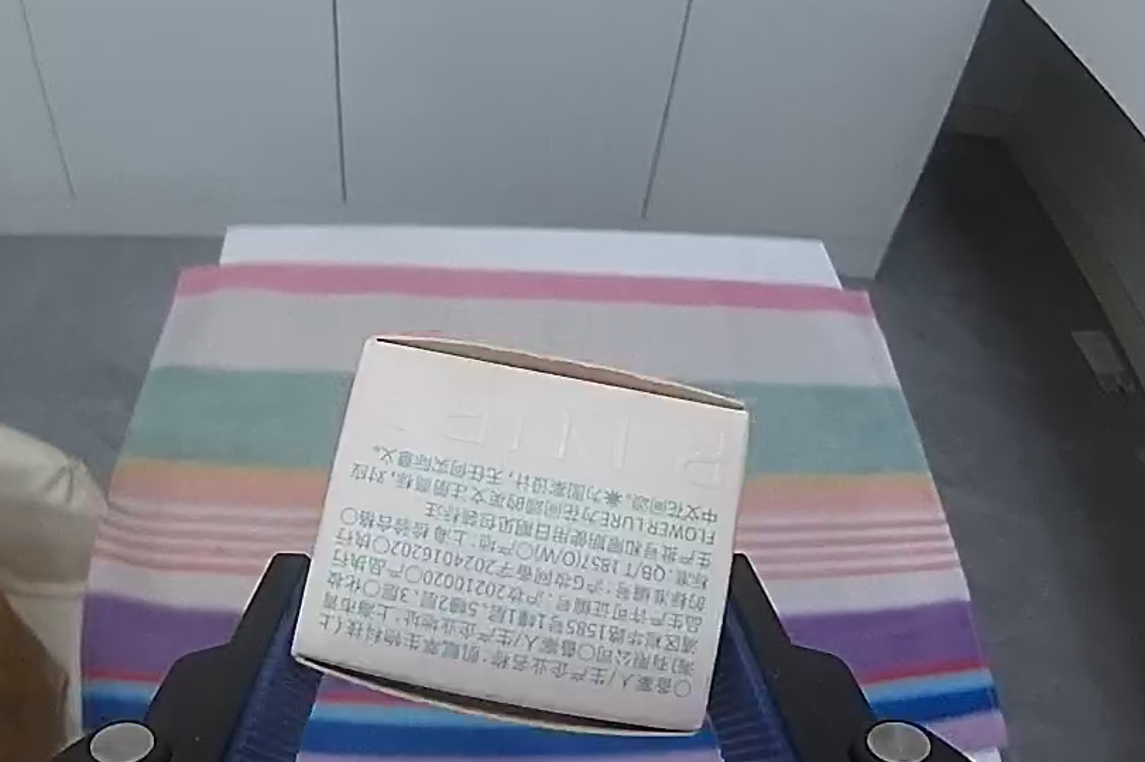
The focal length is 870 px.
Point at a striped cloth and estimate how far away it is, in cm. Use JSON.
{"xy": [222, 477], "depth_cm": 56.3}
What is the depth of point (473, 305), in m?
0.687
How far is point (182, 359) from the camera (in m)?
0.626
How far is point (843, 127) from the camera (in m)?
1.191
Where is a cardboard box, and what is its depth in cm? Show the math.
Position in the image: (527, 528)
Endpoints: (326, 498), (728, 576)
Size in the image = √((728 − 326)² + (576 − 498)²) = 409 px
True size ≈ 4.7 cm
Distance from the camera = focal length × true size / size in the image = 870 × 4.7 / 409 = 10.0 cm
